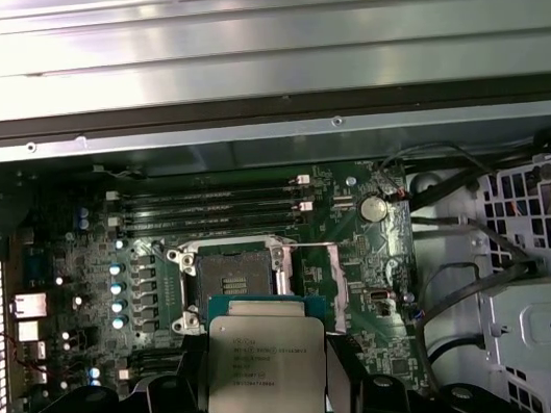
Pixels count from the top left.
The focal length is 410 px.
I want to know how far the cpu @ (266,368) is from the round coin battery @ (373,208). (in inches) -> 8.1 inches.
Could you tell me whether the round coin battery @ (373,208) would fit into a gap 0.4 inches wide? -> No.
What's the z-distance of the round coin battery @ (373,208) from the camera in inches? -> 12.6 inches.
